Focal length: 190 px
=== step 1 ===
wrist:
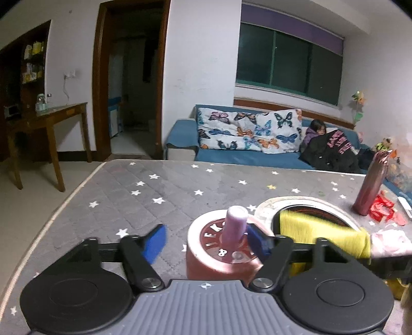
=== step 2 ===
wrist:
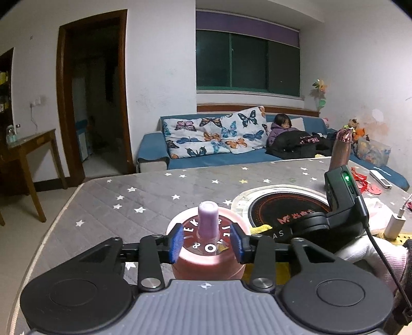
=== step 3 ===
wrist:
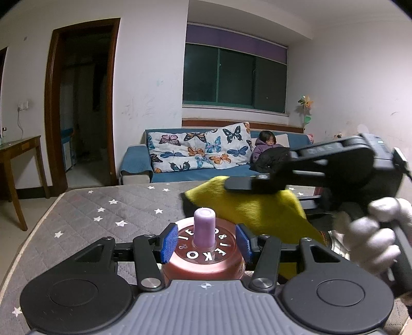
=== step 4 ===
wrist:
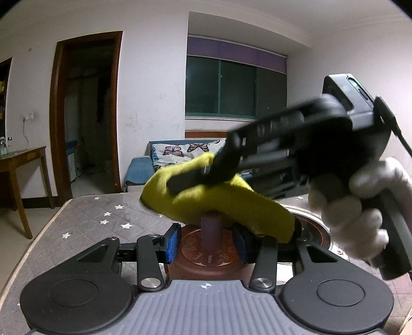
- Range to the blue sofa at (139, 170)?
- About 151.6 centimeters.
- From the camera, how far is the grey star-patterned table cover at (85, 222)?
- About 43.4 centimeters.
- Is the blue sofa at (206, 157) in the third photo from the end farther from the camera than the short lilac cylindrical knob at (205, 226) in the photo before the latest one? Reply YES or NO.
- YES.
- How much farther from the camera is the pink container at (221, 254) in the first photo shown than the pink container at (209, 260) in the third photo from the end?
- 2.4 centimeters.
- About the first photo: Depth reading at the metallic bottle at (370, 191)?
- About 40.3 centimeters.
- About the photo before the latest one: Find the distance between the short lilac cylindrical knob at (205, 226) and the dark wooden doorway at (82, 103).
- About 425.6 centimeters.
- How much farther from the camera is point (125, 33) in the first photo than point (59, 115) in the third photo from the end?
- 96.5 centimeters.
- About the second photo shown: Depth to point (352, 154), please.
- About 192.8 centimeters.
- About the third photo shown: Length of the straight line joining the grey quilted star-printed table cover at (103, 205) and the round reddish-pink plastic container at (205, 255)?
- About 46.6 centimeters.
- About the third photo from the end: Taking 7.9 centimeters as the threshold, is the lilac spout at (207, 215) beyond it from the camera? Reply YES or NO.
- YES.
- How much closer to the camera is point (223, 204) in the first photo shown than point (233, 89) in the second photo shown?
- 227.3 centimeters.
